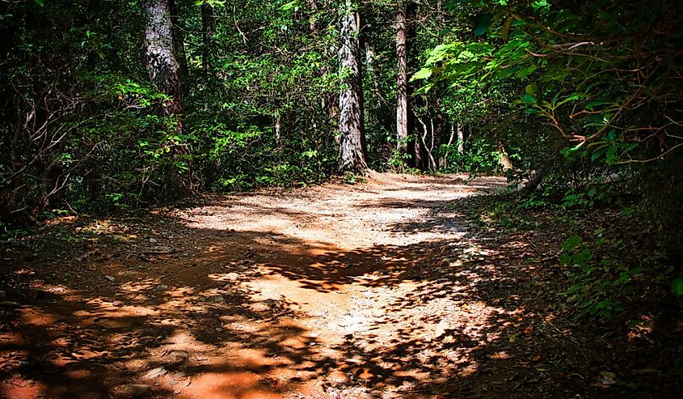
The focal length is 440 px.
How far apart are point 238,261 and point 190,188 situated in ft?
14.8

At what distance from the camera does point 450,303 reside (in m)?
4.57

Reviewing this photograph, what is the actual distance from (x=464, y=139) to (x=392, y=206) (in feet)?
54.1

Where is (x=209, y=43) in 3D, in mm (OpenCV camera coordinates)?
(-4070, -4819, 13461)

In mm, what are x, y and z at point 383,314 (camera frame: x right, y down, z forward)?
(438, 1197, 4543)

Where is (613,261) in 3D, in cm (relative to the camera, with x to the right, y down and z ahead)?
(241, 55, 386)

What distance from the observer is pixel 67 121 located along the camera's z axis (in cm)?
626

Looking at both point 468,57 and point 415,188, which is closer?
point 468,57

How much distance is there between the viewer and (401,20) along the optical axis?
17422 millimetres

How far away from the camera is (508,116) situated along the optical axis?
6742 mm

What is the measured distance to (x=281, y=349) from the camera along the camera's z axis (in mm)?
3746

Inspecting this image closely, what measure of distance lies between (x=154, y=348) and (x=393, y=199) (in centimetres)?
825

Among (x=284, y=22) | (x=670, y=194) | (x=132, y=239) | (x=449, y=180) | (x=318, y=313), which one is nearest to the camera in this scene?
(x=670, y=194)

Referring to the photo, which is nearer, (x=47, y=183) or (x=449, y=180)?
(x=47, y=183)

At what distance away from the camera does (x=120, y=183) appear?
737 cm

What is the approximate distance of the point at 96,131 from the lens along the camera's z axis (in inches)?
258

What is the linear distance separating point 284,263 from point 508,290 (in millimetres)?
2785

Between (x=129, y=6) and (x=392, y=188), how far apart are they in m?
8.16

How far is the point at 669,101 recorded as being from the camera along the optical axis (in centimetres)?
199

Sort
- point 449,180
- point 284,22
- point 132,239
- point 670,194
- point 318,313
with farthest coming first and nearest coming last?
1. point 449,180
2. point 284,22
3. point 132,239
4. point 318,313
5. point 670,194

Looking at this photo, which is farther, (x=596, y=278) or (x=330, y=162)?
(x=330, y=162)

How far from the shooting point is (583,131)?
17.0ft

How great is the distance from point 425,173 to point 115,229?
548 inches
